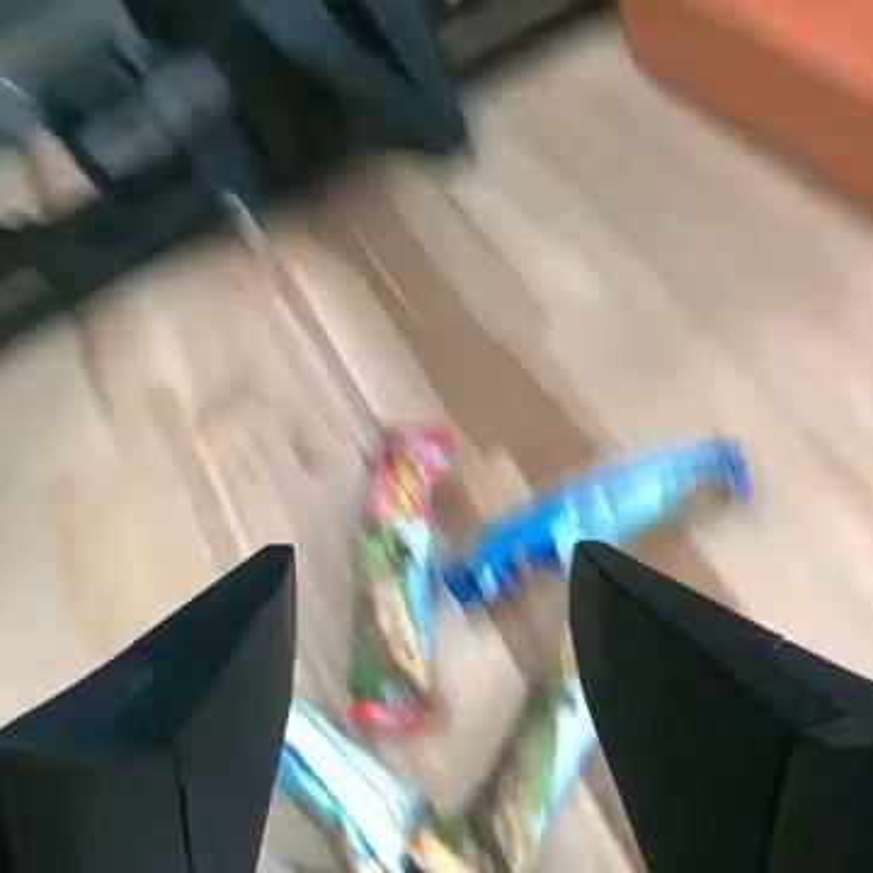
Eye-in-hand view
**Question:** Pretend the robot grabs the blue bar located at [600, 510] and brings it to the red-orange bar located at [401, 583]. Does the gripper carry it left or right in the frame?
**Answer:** left

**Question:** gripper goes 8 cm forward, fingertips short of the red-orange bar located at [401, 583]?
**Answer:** yes

